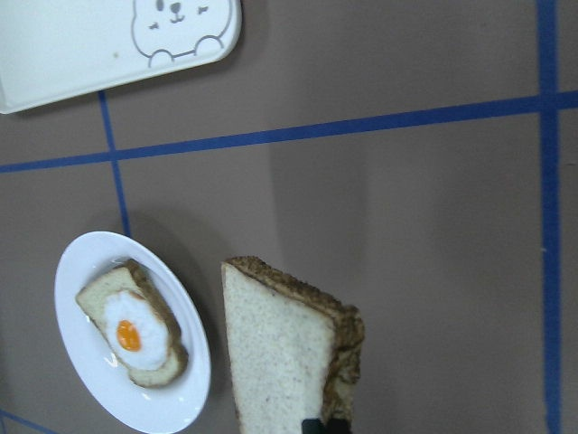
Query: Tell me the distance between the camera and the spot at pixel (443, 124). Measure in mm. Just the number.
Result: 281
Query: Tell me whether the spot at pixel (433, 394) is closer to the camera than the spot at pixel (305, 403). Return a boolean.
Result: False
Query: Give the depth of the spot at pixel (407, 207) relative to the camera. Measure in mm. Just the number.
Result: 303
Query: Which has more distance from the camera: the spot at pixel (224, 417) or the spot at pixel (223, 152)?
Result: spot at pixel (224, 417)
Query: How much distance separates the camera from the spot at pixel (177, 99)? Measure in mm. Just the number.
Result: 387
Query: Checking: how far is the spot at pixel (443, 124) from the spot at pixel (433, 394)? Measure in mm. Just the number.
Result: 204
